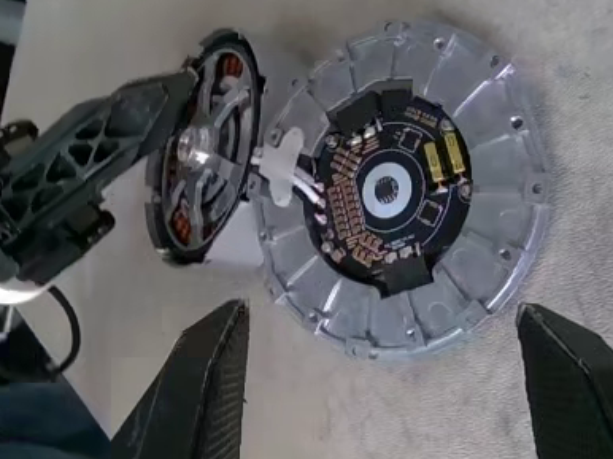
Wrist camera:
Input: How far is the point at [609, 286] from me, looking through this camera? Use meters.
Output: Its depth is about 0.145 meters.
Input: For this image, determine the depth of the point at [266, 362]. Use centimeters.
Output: It's 23.6 centimeters away.
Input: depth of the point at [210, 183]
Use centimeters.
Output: Estimated at 22.6 centimeters.
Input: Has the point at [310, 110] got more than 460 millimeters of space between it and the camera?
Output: No
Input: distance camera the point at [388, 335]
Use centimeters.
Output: 18.9 centimeters.
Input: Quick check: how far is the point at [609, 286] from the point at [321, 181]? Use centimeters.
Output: About 9.6 centimeters apart.
